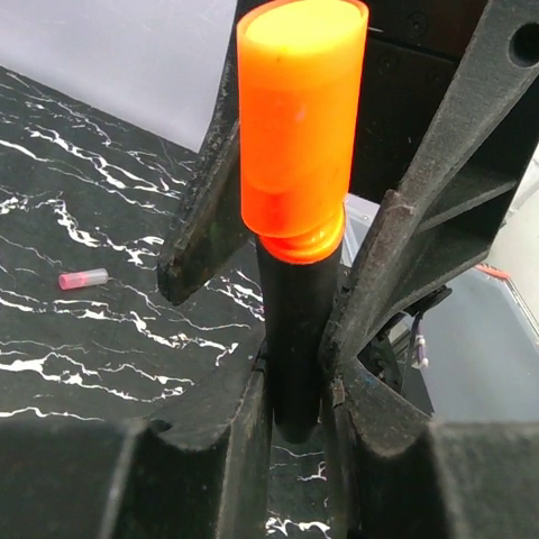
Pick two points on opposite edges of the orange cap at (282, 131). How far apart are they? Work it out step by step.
Real size ~ 1.7 cm
Edge pixels: (240, 131), (354, 131)
Apparent size = 354 - 240 = 114 px
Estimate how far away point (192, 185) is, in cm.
11.3
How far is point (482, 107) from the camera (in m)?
0.103
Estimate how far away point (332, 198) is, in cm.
7.9
